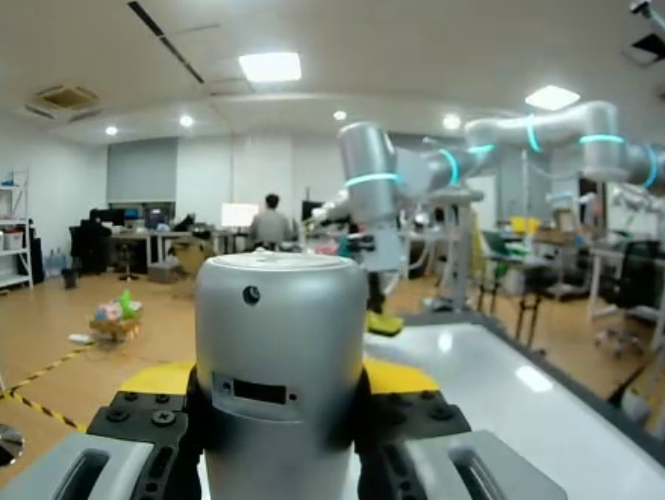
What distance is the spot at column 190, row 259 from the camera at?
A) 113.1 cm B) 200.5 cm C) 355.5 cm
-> C
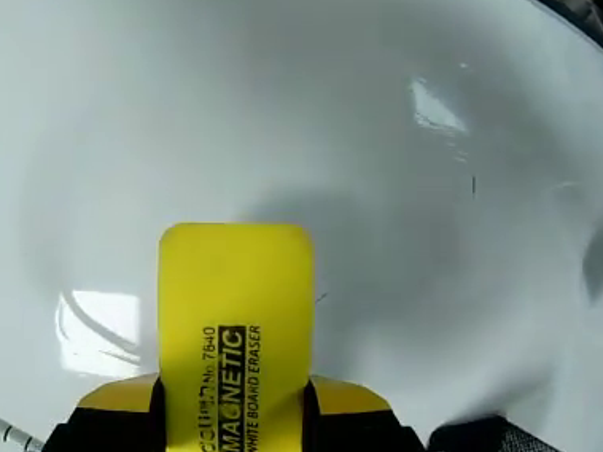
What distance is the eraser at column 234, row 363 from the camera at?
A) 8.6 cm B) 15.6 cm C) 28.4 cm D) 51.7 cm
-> A
